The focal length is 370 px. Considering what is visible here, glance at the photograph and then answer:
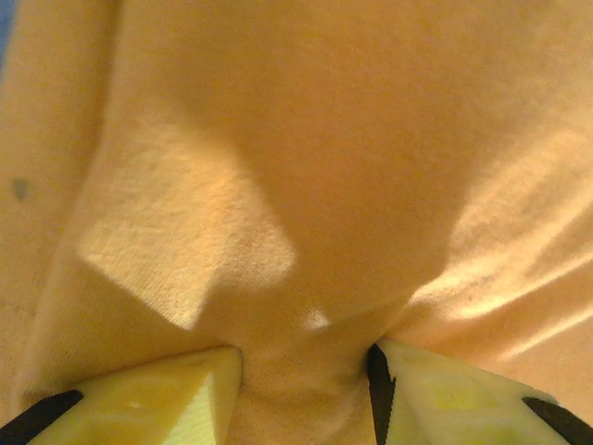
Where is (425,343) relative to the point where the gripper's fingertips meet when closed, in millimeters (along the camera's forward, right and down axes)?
(5, 35, -2)

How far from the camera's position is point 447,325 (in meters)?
0.097

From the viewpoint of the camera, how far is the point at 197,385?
0.234 ft

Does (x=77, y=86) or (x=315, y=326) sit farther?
(x=315, y=326)

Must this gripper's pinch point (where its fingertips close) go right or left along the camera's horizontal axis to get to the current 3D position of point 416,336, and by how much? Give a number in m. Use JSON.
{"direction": "right", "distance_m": 0.032}

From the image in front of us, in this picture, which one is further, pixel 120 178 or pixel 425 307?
pixel 425 307

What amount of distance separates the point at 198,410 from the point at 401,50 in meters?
0.082

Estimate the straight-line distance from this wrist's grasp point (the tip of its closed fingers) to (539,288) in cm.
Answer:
7.1

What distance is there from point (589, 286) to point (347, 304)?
75 mm

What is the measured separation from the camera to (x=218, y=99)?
6.6cm

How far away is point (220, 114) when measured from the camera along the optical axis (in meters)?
0.067

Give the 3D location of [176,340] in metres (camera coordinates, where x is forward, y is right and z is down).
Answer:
(0.081, -0.026, 0.026)

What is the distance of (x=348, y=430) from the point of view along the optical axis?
0.107 meters

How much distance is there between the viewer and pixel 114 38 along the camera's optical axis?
6.1 cm

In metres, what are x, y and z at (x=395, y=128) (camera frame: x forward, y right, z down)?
(0.077, 0.022, -0.020)

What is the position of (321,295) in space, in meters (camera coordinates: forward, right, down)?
(0.085, 0.007, 0.017)

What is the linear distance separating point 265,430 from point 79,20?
0.102 m

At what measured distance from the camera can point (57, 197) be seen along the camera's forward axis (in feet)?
0.225

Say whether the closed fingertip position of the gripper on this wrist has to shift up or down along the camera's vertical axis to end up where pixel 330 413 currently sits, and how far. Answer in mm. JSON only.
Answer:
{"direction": "down", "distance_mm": 19}

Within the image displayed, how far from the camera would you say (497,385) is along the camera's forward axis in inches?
2.60

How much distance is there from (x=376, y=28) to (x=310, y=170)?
0.097ft

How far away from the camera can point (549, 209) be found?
0.090 metres

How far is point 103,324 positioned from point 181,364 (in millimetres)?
18
